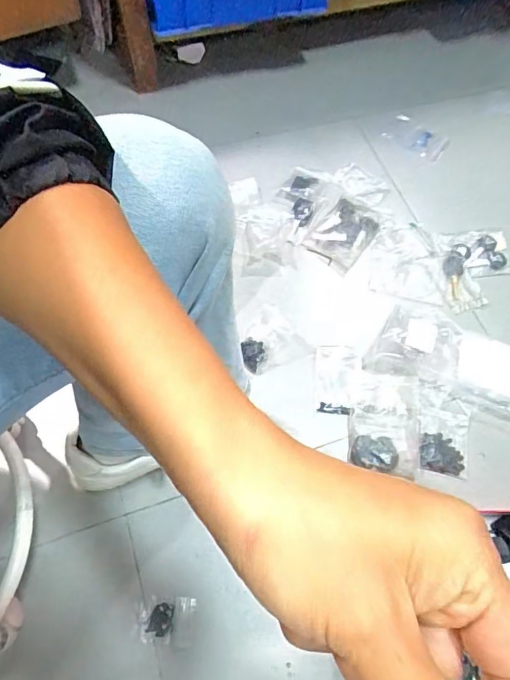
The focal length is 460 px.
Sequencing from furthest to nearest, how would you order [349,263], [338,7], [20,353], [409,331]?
[338,7]
[349,263]
[409,331]
[20,353]

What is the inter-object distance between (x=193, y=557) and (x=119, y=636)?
0.115 metres

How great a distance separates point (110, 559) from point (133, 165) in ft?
1.631

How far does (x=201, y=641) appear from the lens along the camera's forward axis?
52.8 centimetres

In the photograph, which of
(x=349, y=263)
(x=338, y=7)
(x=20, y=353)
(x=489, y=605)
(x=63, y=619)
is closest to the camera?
(x=489, y=605)

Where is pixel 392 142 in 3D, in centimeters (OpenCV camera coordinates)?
(26.3, -37.8, 88.2)

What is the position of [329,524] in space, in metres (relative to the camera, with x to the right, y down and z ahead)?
(0.021, 0.051, 0.127)

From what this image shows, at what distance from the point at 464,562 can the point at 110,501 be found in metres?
0.541

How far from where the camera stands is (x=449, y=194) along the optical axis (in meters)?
0.945

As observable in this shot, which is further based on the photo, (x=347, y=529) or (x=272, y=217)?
(x=272, y=217)

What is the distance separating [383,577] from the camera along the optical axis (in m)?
0.122

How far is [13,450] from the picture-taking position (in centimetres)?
52.3

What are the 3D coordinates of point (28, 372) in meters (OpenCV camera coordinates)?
(-0.132, 0.019, 0.268)

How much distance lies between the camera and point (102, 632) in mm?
526

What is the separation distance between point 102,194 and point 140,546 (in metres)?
0.499

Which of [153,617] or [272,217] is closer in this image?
[153,617]

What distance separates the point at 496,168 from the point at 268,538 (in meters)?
1.006

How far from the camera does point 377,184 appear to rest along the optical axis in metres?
0.841

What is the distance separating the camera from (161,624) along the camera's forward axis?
0.532m

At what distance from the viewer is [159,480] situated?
0.594 m

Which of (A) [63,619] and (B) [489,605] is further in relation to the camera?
(A) [63,619]

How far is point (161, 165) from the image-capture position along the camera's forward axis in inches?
9.11

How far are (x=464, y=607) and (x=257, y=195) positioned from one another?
760mm
